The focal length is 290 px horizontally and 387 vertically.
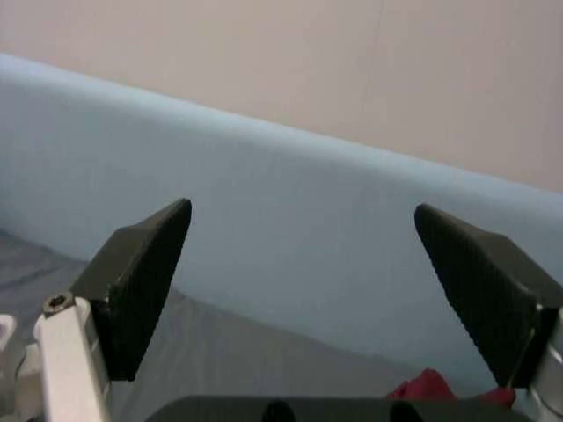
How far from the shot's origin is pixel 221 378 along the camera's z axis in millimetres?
511

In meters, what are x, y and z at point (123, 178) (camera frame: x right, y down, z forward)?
(-0.408, -0.066, 0.749)

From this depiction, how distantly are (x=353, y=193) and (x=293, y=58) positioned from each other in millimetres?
324

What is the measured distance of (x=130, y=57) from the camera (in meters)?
0.830

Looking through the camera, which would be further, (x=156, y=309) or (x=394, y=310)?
(x=394, y=310)

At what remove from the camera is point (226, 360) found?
550 mm

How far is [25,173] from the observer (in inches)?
31.11

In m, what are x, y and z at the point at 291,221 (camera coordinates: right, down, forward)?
(0.032, 0.017, 0.700)

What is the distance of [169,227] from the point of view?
0.356ft

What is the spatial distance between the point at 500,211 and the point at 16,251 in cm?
116.5

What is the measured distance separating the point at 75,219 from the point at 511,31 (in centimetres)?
118.1

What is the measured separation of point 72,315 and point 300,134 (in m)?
0.658

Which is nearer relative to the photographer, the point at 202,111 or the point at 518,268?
the point at 518,268

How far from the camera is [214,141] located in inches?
27.67

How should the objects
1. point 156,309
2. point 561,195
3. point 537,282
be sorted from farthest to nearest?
point 561,195 → point 156,309 → point 537,282

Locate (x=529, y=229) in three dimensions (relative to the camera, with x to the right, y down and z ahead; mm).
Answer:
(557, 29, 630)

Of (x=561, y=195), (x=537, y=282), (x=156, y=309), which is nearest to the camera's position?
(x=537, y=282)

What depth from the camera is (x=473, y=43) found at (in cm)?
70.0

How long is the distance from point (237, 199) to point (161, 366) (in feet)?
1.072

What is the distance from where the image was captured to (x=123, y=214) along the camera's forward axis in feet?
2.500

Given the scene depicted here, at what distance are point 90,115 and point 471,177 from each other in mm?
960

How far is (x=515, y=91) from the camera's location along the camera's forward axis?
0.707m

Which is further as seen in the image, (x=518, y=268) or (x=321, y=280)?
(x=321, y=280)
